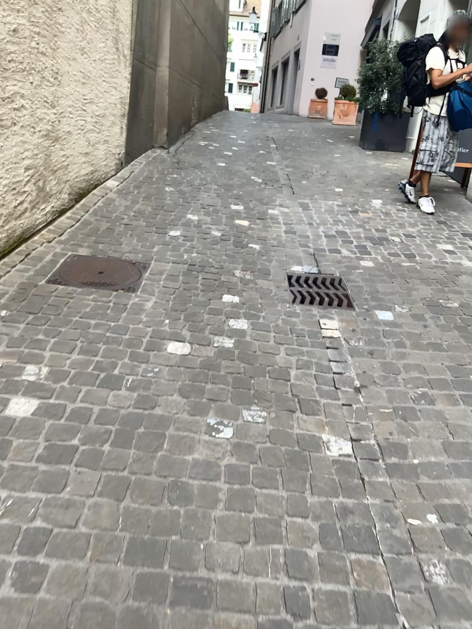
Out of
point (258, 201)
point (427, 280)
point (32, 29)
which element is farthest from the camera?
point (258, 201)

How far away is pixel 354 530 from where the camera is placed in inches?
63.1

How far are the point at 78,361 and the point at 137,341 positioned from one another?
1.01 feet

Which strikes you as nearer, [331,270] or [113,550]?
[113,550]

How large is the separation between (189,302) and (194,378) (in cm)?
74

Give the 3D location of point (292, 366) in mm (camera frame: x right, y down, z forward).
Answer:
(263, 268, 2416)

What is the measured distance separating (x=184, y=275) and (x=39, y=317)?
0.96 metres

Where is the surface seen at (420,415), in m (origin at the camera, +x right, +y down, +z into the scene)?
(0.76, 0.44, 2.16)

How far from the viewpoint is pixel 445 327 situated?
114 inches

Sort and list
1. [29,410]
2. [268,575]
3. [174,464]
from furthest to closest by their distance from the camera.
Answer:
1. [29,410]
2. [174,464]
3. [268,575]

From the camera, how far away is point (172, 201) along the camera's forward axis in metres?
4.68

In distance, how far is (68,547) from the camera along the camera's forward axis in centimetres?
142

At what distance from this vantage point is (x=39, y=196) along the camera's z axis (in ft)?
11.2

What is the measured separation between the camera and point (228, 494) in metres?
1.67

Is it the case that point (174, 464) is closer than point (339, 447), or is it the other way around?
point (174, 464)

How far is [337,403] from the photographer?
2.20 metres

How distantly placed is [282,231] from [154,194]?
4.49 feet

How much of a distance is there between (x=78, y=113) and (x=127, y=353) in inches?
96.2

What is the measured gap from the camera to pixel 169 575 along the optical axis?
1.39m

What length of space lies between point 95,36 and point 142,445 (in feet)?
12.2

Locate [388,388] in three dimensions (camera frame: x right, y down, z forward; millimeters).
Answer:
(677, 356, 2328)

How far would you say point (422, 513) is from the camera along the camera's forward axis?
1.70 metres

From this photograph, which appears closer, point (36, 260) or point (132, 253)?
point (36, 260)
